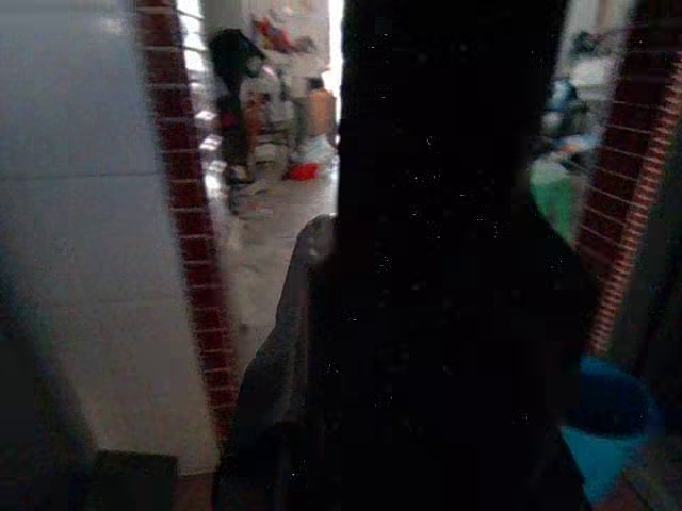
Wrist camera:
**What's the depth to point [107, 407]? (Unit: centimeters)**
89.0 centimeters.

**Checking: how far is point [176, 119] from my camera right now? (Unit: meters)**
0.651 meters.

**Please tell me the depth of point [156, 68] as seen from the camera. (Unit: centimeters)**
61.6 centimeters.

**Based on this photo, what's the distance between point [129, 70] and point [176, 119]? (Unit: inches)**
3.4 inches.

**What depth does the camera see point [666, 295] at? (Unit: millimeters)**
960 millimeters.

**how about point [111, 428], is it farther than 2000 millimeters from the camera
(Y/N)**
N.

